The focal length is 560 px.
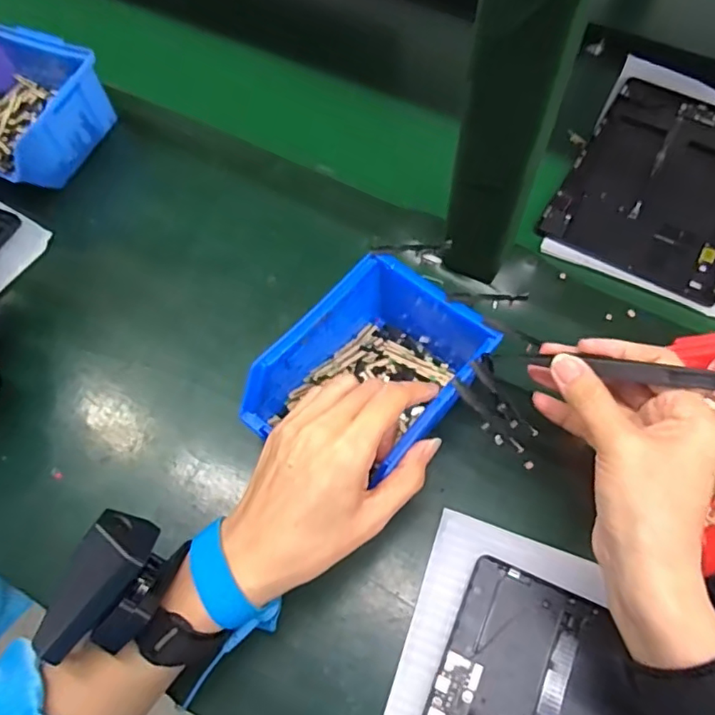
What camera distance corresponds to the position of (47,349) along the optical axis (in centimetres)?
43.8

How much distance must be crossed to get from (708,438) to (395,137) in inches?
34.33

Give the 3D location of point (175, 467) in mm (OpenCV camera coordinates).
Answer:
(-125, 76, 386)

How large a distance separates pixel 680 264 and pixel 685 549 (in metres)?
0.295

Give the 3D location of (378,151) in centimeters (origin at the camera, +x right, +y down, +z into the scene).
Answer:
(4.0, -38.1, 104.5)

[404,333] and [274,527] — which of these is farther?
[404,333]

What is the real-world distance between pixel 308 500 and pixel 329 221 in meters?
0.283

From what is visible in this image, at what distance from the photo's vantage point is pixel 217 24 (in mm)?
935

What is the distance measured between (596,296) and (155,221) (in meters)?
0.374

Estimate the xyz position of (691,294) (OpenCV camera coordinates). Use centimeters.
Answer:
(26.7, -5.0, 43.9)

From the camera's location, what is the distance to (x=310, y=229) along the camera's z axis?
486 millimetres

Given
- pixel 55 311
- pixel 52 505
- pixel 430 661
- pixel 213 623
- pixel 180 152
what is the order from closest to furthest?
pixel 213 623, pixel 430 661, pixel 52 505, pixel 55 311, pixel 180 152

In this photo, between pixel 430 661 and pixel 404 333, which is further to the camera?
pixel 404 333

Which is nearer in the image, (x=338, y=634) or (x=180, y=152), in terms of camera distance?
(x=338, y=634)

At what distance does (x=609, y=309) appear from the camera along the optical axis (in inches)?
16.83

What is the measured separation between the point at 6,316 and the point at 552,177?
47.4 cm

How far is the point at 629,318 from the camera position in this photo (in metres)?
0.424

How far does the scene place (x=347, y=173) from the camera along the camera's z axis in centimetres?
109.9

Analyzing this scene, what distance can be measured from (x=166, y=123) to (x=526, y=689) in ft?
1.839

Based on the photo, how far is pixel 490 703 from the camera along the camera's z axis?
1.018 feet

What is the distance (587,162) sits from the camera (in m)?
0.514

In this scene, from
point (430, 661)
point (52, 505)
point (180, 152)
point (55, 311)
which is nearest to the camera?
point (430, 661)

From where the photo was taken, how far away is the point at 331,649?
0.329 metres
